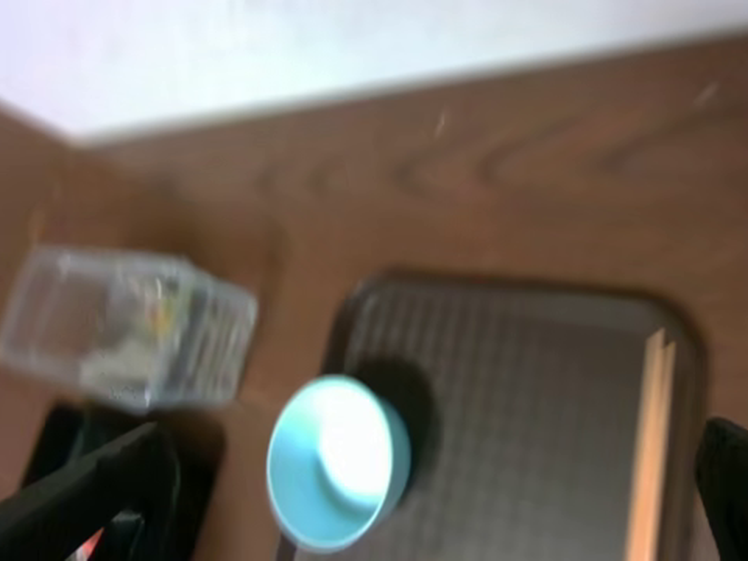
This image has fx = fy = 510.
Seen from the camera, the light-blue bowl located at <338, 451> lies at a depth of 435 mm.
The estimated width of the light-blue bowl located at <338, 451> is 125 mm.
